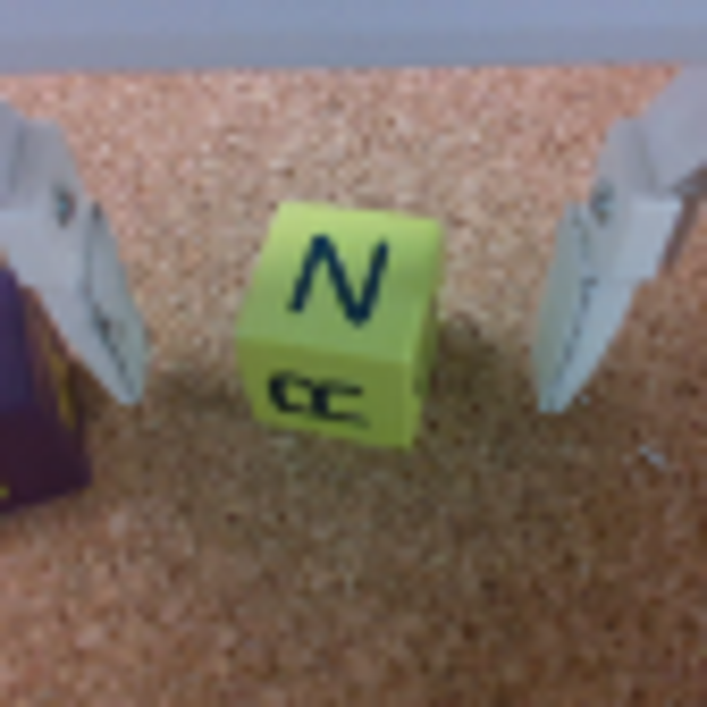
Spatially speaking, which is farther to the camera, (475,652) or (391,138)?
(391,138)

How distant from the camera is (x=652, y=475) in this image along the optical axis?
0.179 meters

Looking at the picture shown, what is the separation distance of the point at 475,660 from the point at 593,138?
0.141 m

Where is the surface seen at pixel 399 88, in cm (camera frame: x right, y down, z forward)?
(1.1, -7.6, 25.2)

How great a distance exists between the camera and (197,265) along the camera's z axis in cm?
21.9

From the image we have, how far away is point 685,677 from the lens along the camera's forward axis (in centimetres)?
15.7

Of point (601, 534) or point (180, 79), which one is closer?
point (601, 534)

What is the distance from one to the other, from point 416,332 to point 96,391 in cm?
8.0

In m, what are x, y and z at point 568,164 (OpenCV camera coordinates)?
(0.053, -0.050, 0.231)

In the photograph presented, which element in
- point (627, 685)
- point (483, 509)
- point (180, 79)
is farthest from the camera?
point (180, 79)

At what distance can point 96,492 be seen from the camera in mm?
185

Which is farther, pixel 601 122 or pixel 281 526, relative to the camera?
pixel 601 122

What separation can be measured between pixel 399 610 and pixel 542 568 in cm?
2.8

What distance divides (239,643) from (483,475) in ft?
0.190

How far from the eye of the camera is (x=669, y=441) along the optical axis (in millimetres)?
183

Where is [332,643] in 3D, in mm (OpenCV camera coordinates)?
(-5, 53, 164)

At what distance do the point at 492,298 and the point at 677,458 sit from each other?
0.055 metres

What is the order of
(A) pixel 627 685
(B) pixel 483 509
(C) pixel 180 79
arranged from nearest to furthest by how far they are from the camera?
(A) pixel 627 685
(B) pixel 483 509
(C) pixel 180 79

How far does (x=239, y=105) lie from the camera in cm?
25.2

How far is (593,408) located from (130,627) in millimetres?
103

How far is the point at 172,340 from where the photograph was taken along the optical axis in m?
0.206

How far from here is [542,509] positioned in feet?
0.578

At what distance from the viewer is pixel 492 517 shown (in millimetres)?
176
